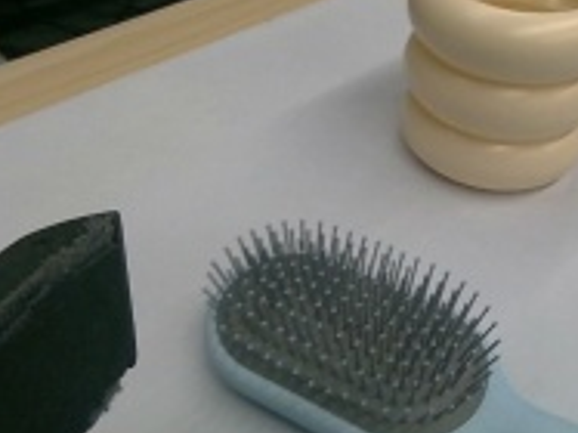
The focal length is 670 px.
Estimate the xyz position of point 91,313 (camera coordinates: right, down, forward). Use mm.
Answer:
(-22, 11, 82)

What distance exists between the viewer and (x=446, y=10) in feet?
0.939

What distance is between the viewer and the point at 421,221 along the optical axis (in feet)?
1.071

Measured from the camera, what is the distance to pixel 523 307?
0.938 ft

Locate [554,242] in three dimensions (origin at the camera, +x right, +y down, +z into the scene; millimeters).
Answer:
(129, 13, 312)

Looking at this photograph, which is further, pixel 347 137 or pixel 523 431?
pixel 347 137

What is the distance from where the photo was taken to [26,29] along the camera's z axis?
5.974 ft

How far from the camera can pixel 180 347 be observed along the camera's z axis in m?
0.283

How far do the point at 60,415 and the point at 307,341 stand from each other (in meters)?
0.175

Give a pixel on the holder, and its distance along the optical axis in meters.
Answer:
(511, 63), 0.280 meters

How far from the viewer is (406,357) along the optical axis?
0.243m

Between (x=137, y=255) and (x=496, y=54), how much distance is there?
185 mm

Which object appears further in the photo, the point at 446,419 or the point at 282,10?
the point at 282,10

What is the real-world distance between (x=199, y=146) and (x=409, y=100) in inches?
4.59

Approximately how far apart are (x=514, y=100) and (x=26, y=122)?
26.5 cm

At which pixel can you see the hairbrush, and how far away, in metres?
[394, 363], 0.241 metres

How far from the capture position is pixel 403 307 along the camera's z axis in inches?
10.27

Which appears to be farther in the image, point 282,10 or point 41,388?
point 282,10

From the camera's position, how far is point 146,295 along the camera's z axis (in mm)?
303
